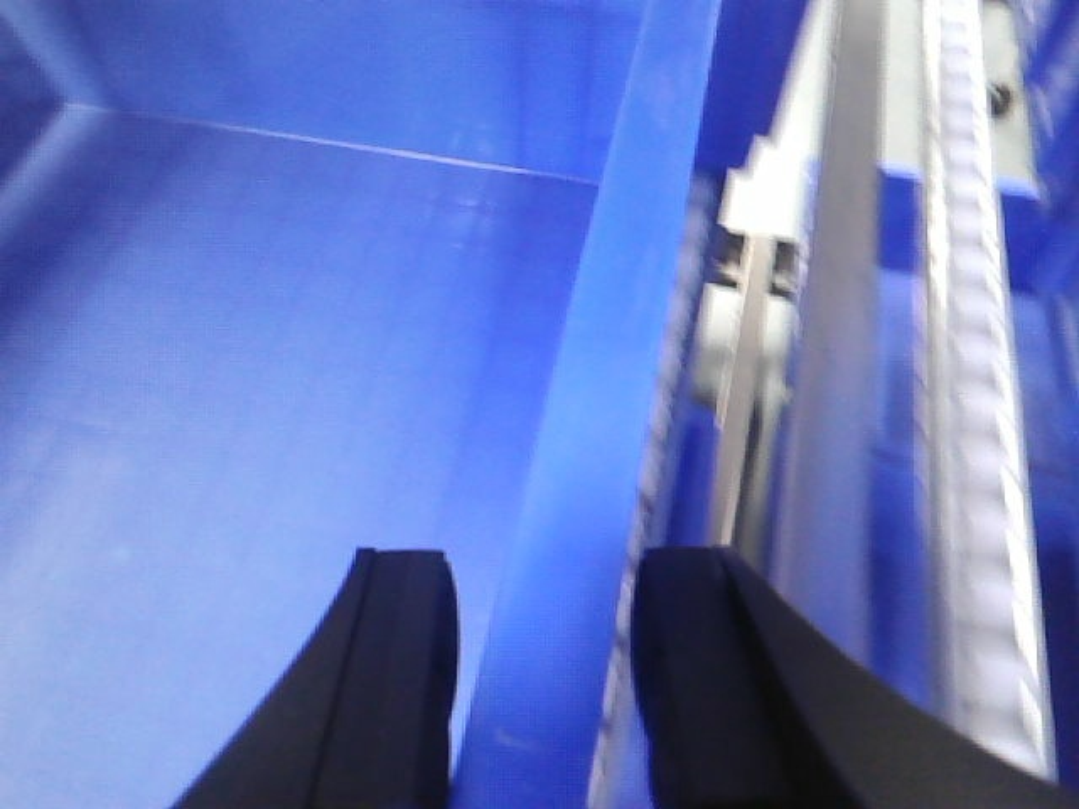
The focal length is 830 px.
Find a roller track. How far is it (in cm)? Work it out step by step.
Pixel: (971, 337)
Edges: (921, 395), (1016, 386)
Apparent size = sqrt((1016 - 921)**2 + (395 - 386)**2) = 95 px
Physical size ~ 4.7 cm
Depth = focal length * physical size / apparent size = 830 * 4.7 / 95 = 41.1 cm
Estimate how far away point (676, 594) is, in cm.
10.0
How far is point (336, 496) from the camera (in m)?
0.291
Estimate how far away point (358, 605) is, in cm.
9.6
